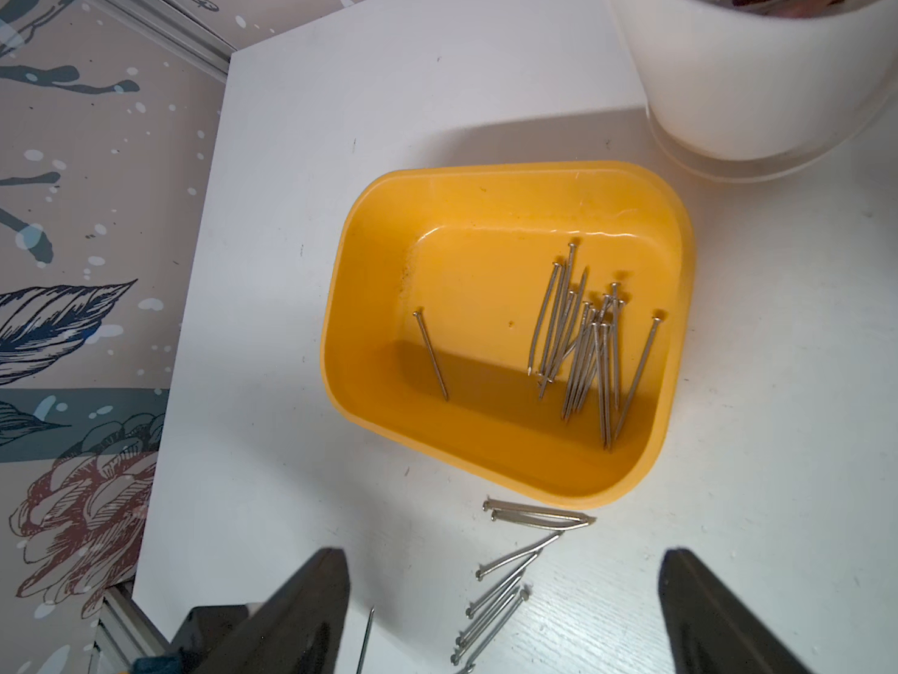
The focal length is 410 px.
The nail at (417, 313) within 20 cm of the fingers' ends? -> No
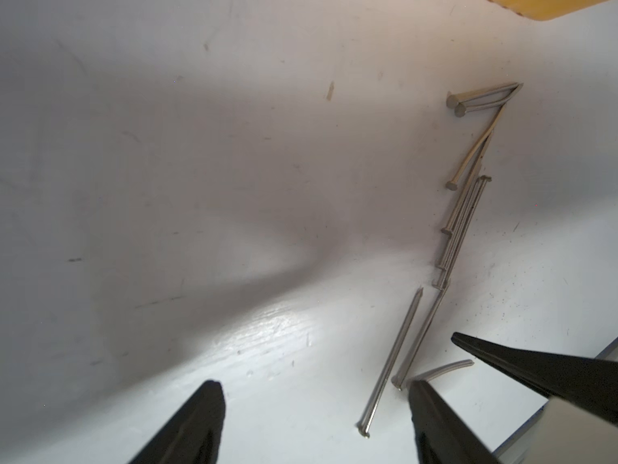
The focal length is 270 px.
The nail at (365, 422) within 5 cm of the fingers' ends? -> No
